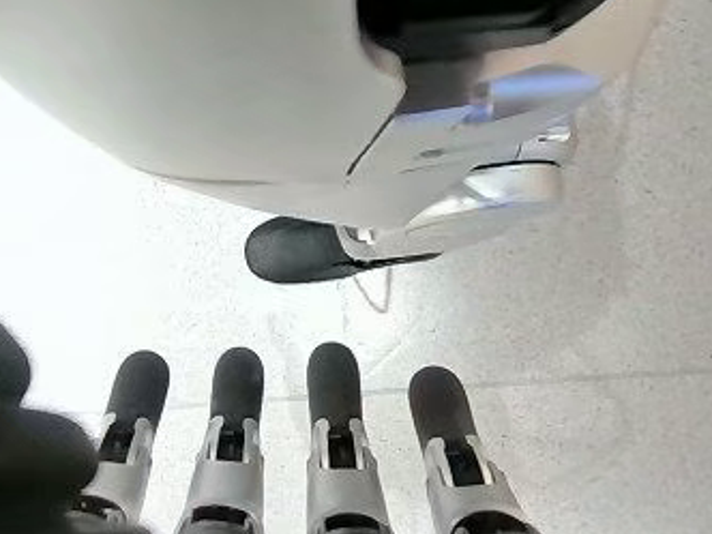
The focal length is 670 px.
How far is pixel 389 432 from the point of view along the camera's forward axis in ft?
2.118

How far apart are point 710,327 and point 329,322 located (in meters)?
0.331

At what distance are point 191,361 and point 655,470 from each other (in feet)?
1.393

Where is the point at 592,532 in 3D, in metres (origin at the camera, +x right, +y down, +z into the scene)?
(0.205, 0.235, 0.665)

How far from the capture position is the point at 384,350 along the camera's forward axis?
0.642m

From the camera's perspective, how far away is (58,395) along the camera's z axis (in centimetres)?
62.0

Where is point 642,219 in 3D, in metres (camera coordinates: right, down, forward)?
(0.248, -0.044, 0.649)

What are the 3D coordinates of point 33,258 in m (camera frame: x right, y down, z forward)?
(-0.307, -0.008, 0.611)

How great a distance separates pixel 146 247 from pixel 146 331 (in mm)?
80

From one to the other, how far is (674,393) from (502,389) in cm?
14.5

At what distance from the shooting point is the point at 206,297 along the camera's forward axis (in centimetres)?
62.6

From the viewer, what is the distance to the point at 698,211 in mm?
652

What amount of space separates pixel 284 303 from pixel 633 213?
12.61 inches

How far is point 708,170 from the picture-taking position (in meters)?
0.650

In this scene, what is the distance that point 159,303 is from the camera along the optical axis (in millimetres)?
623

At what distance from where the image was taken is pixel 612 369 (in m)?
0.657

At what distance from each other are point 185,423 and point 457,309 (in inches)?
10.85

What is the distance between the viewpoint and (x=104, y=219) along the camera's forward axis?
2.012 feet
